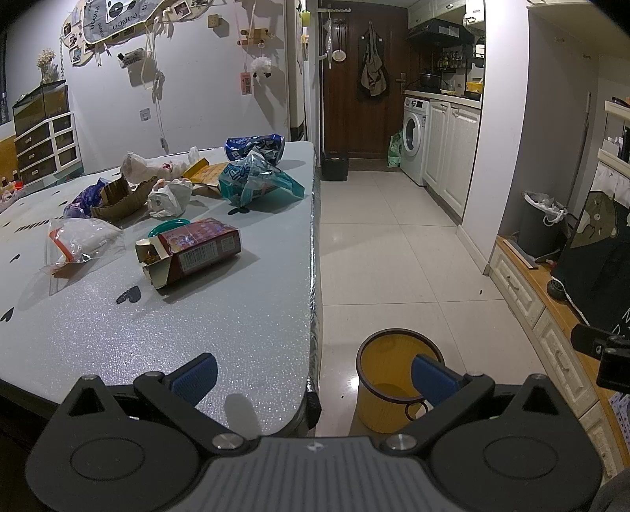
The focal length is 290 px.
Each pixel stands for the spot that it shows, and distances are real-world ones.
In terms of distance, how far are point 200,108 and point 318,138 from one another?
2.02 metres

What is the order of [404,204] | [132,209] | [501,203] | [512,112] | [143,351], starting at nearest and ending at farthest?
[143,351] < [132,209] < [512,112] < [501,203] < [404,204]

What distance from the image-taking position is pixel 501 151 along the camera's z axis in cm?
118.4

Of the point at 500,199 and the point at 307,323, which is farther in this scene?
the point at 500,199

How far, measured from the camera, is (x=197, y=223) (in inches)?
10.36

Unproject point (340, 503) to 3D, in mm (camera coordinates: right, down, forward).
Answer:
(4, 38, 42)

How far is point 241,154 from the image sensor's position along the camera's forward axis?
0.47 metres

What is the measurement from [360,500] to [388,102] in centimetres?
351.3

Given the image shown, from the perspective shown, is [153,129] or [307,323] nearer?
[307,323]

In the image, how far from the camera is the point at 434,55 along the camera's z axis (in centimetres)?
231.2

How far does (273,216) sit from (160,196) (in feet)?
0.48

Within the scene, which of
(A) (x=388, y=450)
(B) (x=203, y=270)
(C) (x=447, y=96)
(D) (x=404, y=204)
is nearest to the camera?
(A) (x=388, y=450)

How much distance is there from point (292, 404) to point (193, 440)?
94 millimetres

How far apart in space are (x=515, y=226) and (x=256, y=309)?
1578 millimetres

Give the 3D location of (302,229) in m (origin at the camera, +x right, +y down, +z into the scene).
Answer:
(-0.013, -0.062, 0.303)

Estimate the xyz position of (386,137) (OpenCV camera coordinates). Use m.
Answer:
(0.825, -1.729, 2.983)

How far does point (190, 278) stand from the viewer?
9.55 inches

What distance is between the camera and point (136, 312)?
0.21 meters

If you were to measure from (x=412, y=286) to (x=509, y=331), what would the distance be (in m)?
0.55

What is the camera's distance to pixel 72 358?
0.17m

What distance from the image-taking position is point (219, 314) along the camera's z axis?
0.674 feet

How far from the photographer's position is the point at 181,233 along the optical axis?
247 mm
